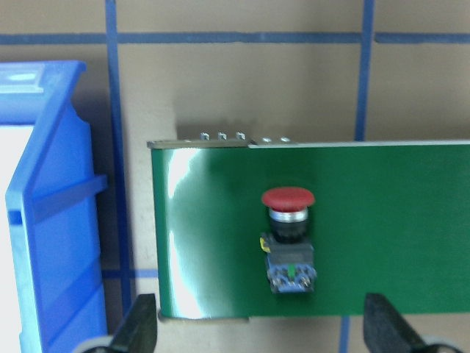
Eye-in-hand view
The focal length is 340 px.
(1) What's the approach-axis offset to the red button at column 288, row 235 from the fingertips?
Solution: About 0.115 m.
(2) hand lined up w/ the red button at column 288, row 235 to within 0.05 m? True or false?
Solution: True.
